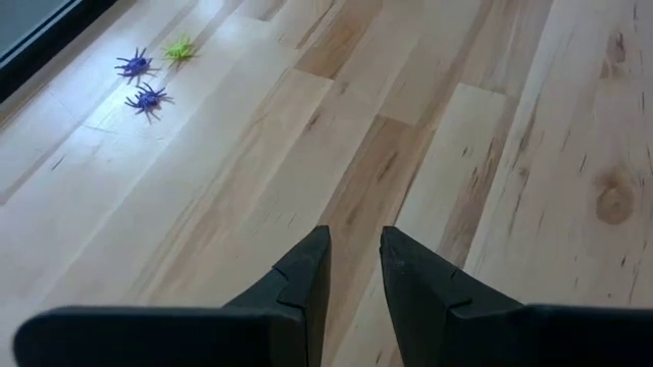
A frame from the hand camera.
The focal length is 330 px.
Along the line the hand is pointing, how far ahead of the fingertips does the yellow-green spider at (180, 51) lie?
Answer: about 227 mm
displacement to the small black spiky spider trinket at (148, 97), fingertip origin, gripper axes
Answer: 163 mm left, 31 mm up, 190 mm forward
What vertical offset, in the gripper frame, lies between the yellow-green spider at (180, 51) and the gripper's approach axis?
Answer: 69 mm up
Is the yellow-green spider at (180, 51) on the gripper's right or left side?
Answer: left
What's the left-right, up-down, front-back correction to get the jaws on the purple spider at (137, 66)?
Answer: 185 mm left, 56 mm up, 219 mm forward
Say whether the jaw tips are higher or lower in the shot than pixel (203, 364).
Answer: higher
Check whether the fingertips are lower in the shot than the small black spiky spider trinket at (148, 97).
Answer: yes
